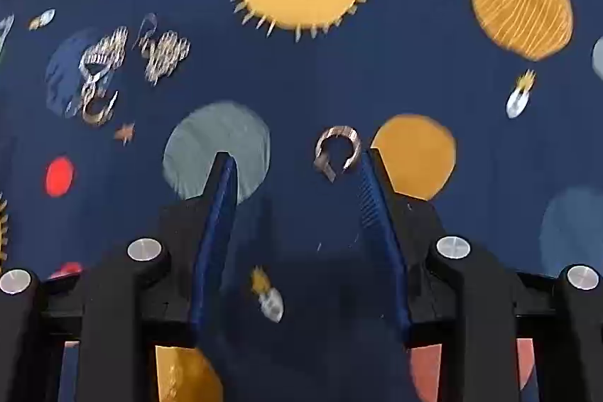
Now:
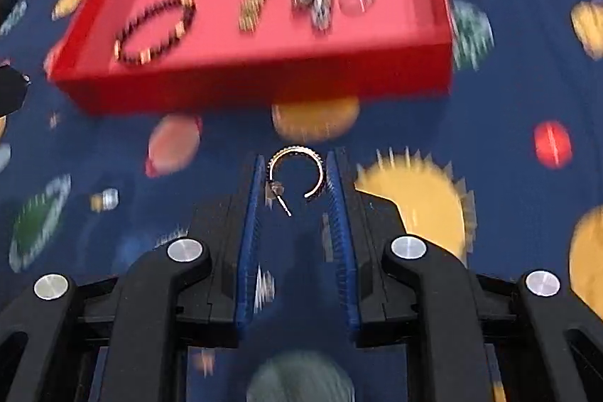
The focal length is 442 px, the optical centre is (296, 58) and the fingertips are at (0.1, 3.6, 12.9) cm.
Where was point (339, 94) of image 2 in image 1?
out of view
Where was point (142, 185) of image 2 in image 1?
[75, 1]
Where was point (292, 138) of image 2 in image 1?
out of view
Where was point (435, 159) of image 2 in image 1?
out of view
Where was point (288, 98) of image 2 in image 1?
out of view
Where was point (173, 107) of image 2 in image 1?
out of view
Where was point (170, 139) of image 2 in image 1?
out of view
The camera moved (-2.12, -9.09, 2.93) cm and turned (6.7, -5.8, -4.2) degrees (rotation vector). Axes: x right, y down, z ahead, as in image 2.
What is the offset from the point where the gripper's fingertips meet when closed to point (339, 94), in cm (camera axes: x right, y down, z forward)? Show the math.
Match in image 1: out of view, so can't triangulate
Estimated depth: about 23.4 cm
Right of the camera = (x - centre x) * depth / focal length = (339 - 296) * 23.4 / 442 = 2.3 cm
Down from the camera = (y - centre y) * depth / focal length = (94 - 58) * 23.4 / 442 = 1.9 cm
From the fingertips = (right, down, depth) - fingertips = (2.3, 1.9, 23.4) - (0.1, 3.6, 12.9) = (2.2, -1.7, 10.5) cm
If I closed now, would that point be between the fingertips? no
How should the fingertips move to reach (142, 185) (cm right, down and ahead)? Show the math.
Match in image 1: (75, 1)
Lens distortion: too large to triangulate
Estimated depth: about 24.1 cm
Right of the camera: about -9.1 cm
Down from the camera: about 7.5 cm
From the fingertips = (right, down, depth) - fingertips = (-9.1, 7.5, 24.1) - (0.1, 3.6, 12.9) = (-9.2, 3.9, 11.2) cm
If I closed now, would that point be between the fingertips? no
